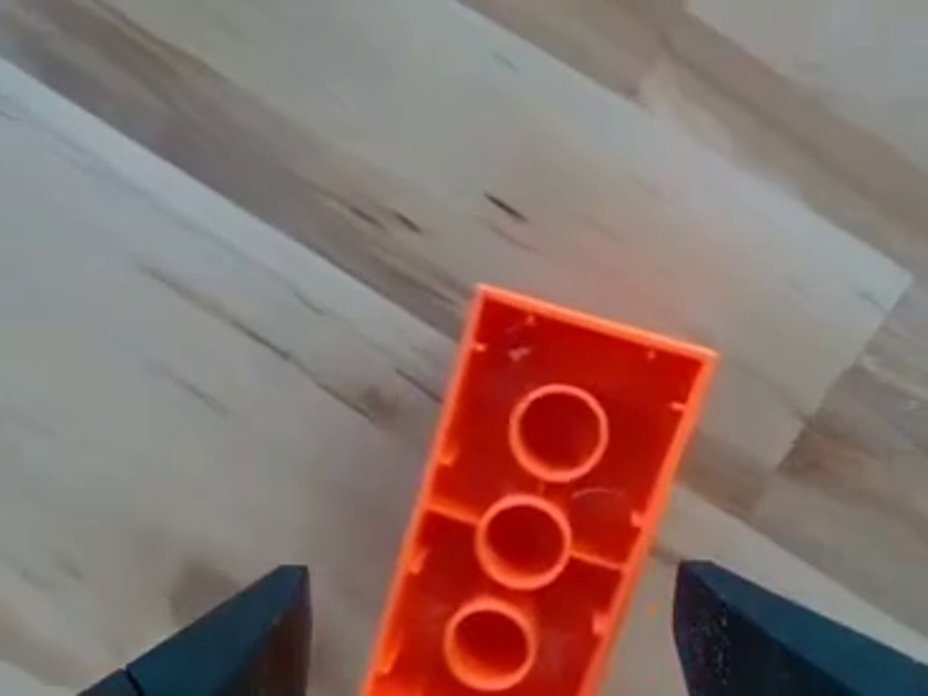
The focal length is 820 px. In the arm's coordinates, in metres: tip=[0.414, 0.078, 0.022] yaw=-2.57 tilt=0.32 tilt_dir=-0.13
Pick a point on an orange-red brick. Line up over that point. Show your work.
Orange-red brick: at (540, 568)
Where the gripper would land: (506, 586)
Error right in the picture: about 0.004 m
Error up in the picture: about 0.003 m
Picture right, in the arm's axes = (cos(yaw), sin(yaw)) = (cos(-2.57), sin(-2.57)) = (-0.841, -0.541)
Picture up, in the arm's axes = (-sin(yaw), cos(yaw)) = (0.541, -0.841)
Move = error right * picture right + error up * picture up = 0.004 * (-0.841, -0.541) + 0.003 * (0.541, -0.841) = (-0.002, -0.005) m
Target = tip + move = (0.414, 0.078) + (-0.002, -0.005) = (0.412, 0.073) m
Length of the move = sqrt((-0.002)^2 + (-0.005)^2) = 0.005 m
Already lined up (within 0.02 m)? 0.005 < 0.02, so yes
